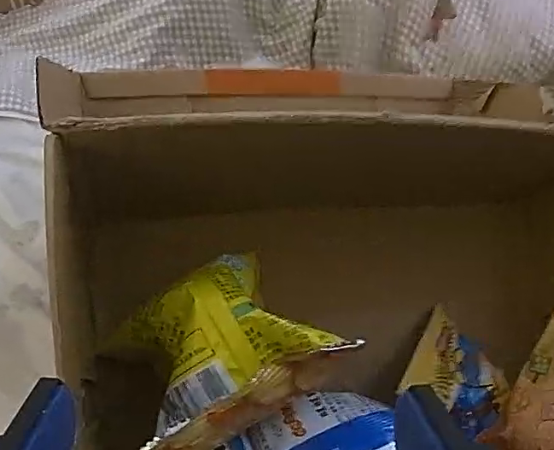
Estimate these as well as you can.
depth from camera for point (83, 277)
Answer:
21.1 centimeters
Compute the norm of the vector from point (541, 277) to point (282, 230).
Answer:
17.5 centimeters
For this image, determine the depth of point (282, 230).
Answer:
27.9 centimeters
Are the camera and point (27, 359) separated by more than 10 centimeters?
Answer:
yes
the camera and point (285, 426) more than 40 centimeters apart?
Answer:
no
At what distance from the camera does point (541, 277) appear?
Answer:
31.1 centimeters
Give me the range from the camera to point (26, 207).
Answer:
34.3 centimeters
